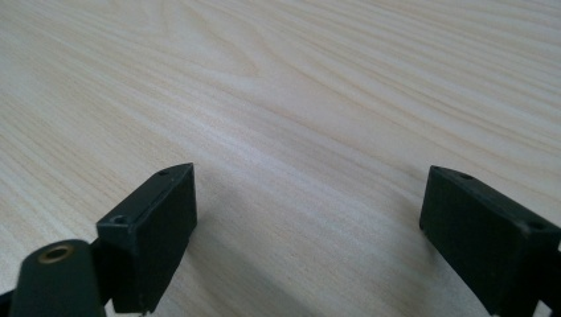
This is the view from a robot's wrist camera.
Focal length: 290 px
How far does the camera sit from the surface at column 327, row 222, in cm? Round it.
Depth: 10 cm.
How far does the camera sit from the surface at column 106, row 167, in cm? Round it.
Depth: 11 cm.
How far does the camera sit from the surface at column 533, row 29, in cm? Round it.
Depth: 15 cm.
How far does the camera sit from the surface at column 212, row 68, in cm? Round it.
Depth: 14 cm.
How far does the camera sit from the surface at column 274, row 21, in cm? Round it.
Depth: 16 cm.
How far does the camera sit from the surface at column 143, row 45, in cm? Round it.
Depth: 15 cm.
